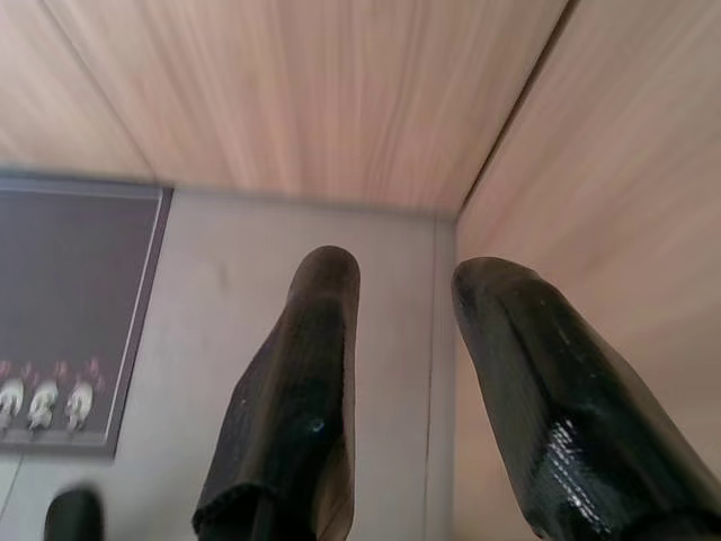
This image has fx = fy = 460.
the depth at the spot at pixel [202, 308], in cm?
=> 75 cm
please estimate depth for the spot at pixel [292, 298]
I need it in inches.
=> 3 in
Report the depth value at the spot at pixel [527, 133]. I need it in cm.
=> 52 cm
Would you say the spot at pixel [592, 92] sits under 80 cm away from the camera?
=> Yes
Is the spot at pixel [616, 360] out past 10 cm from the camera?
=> No
